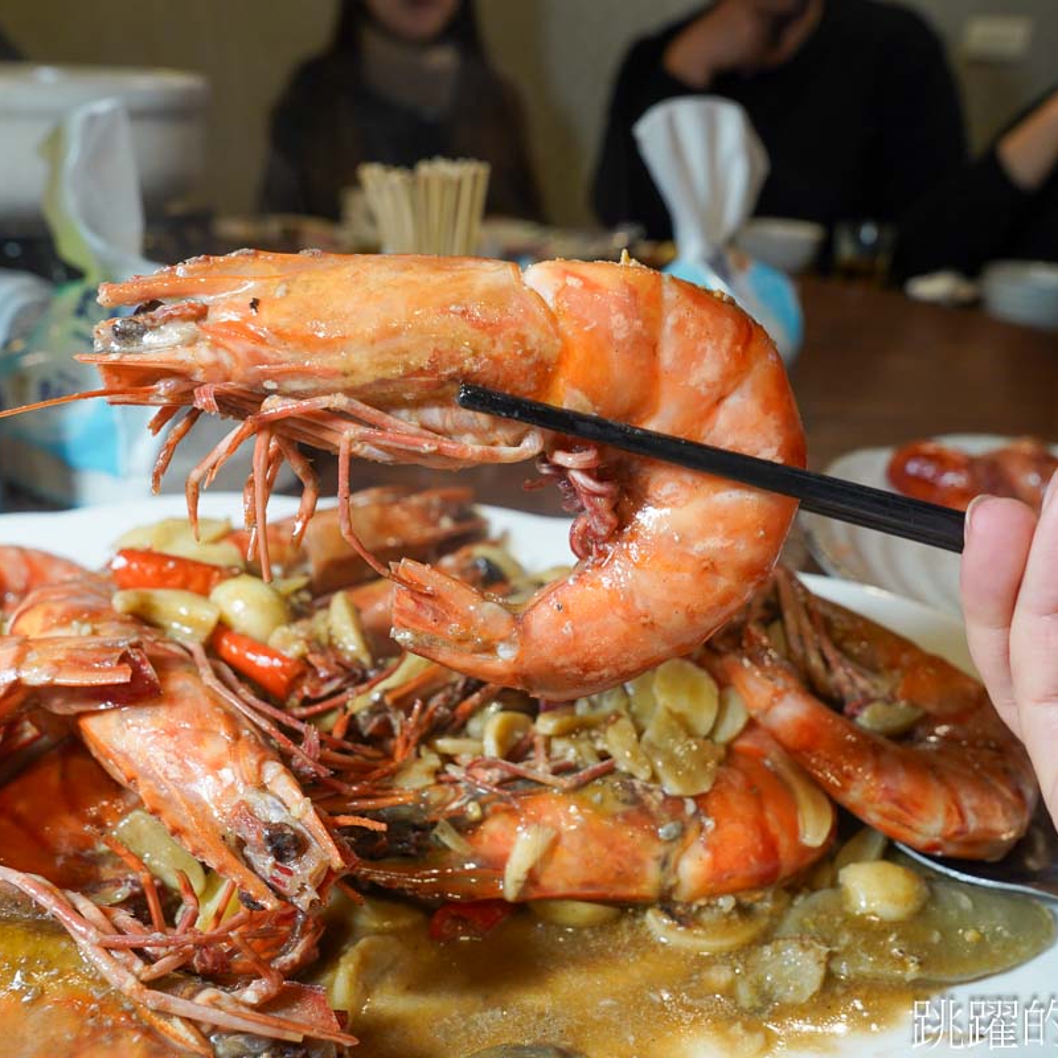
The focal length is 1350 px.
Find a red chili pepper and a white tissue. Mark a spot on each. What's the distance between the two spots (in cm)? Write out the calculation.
Red chili pepper: pixel (164, 570), depth ~ 40.6 cm
White tissue: pixel (717, 205), depth ~ 63.7 cm
Difference across the image ~ 26.4 cm
Depth difference = 63.7 - 40.6 = 23.1 cm
Distance = sqrt(difference across the image**2 + depth difference**2) = sqrt(26.4**2 + 23.1**2) = 35.1 cm
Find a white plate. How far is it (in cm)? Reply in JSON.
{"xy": [909, 556], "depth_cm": 52.2}
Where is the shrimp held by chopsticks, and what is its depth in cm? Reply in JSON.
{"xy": [406, 409], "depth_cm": 32.0}
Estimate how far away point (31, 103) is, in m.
0.564
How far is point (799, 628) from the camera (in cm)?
41.7
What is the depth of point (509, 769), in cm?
37.8
